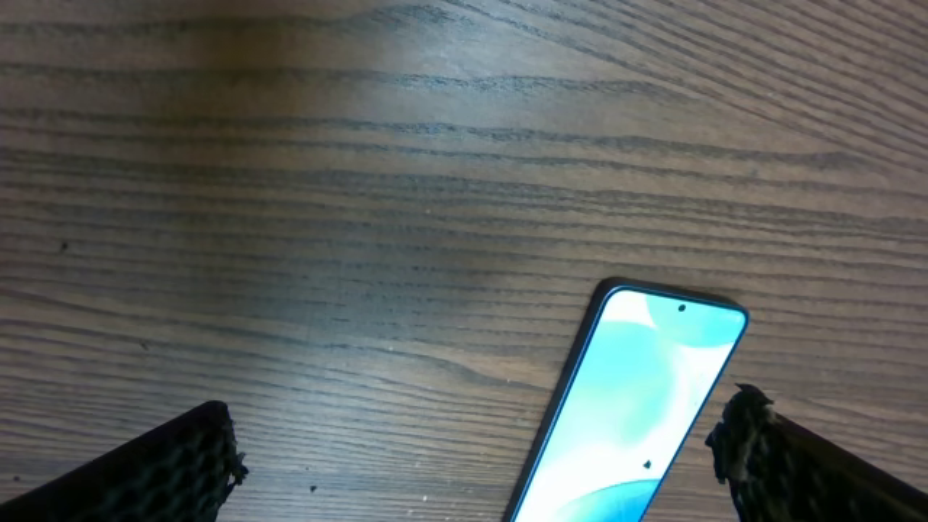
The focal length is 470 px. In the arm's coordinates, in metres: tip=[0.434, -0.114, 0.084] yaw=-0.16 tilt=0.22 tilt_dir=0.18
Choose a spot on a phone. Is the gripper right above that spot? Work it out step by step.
Phone: pixel (659, 335)
Spot straight below the gripper: (411, 264)
Gap right in the picture ≈ 0.106 m
Gap up in the picture ≈ -0.039 m
Picture right, in the arm's axes = (cos(yaw), sin(yaw)) = (cos(-0.16), sin(-0.16)) = (0.987, -0.159)
Picture up, in the arm's axes = (-sin(yaw), cos(yaw)) = (0.159, 0.987)
Move = gap right * picture right + gap up * picture up = 0.106 * (0.987, -0.159) + (-0.039) * (0.159, 0.987) = (0.098, -0.055) m
Target = tip + move = (0.434, -0.114) + (0.098, -0.055) = (0.532, -0.169) m
Distance to move = sqrt(0.098^2 + (-0.055)^2) = 0.112 m
Lined up (within 0.02 m)? 0.112 >= 0.02, so no
